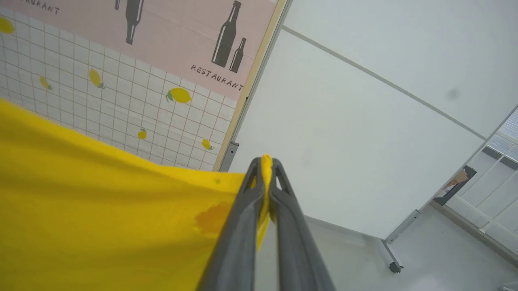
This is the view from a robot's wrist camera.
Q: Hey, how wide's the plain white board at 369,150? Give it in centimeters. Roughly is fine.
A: That'd be about 79 centimeters.
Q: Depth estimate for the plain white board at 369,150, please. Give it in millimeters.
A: 986 millimeters, roughly.
